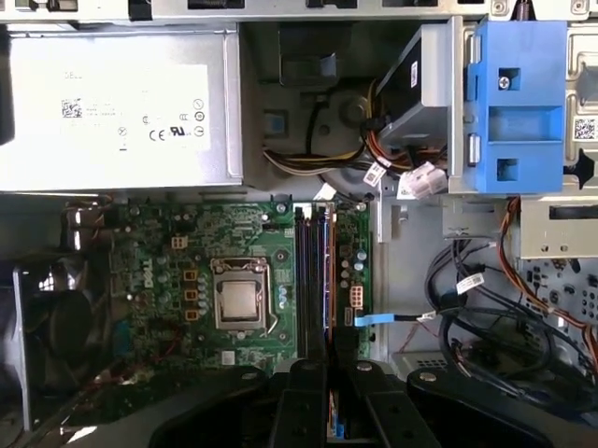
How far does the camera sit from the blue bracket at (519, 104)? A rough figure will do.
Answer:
176 millimeters.
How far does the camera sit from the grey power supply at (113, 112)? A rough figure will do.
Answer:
186 millimeters.
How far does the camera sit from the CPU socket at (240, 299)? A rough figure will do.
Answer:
334 millimeters.
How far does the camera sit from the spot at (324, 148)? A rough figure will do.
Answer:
339 millimeters.
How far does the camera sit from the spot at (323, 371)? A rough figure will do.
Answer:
113 millimeters.
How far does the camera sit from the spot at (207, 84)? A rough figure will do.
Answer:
186 millimeters.
